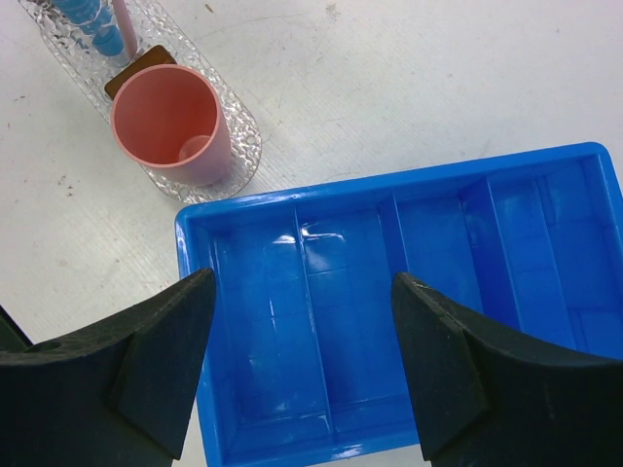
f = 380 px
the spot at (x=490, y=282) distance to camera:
35 cm
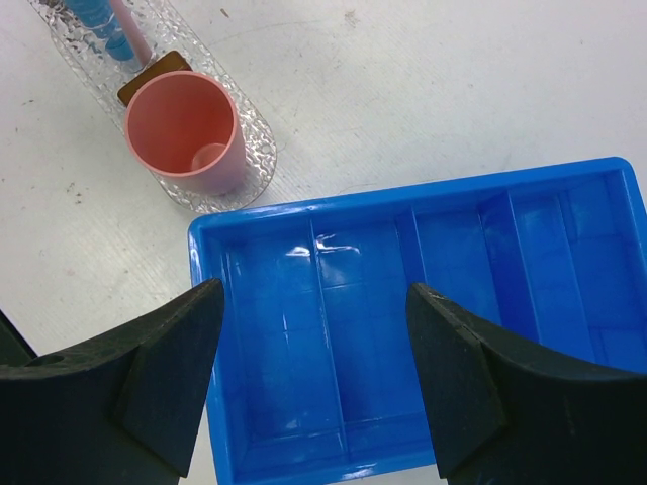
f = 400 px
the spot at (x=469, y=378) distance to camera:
9 cm
